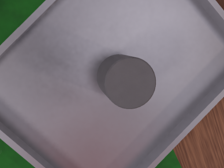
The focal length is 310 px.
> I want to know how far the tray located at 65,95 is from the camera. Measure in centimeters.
Its depth is about 30.5 cm.
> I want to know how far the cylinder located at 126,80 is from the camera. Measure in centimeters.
25.9 cm from the camera.
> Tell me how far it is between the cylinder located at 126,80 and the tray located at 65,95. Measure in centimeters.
7.5 cm
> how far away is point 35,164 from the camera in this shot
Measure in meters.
0.290 m, roughly.
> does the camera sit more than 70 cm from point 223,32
no
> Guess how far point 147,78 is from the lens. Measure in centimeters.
That's 26.2 cm.
